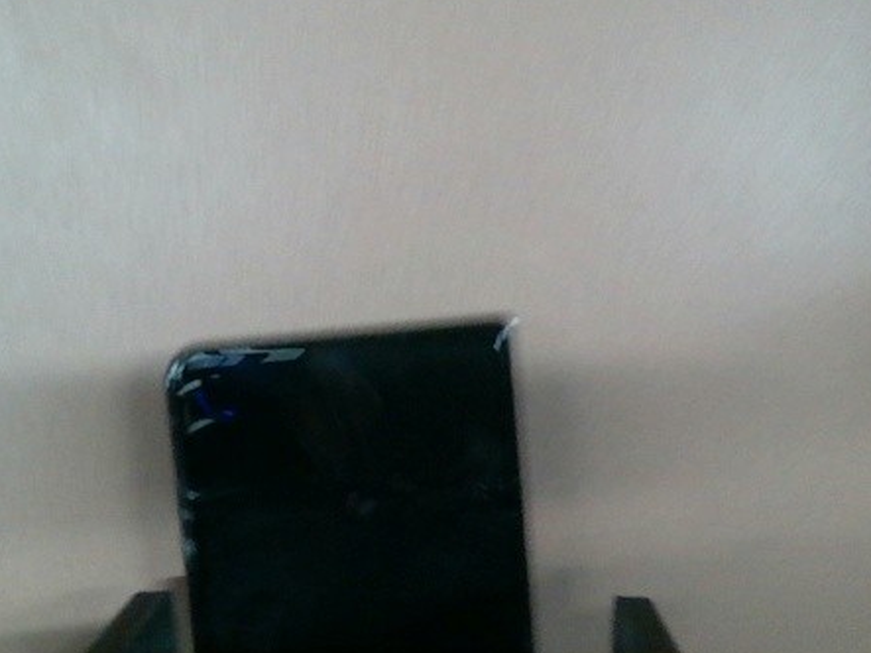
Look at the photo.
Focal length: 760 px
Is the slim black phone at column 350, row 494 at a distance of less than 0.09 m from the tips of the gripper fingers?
Yes.

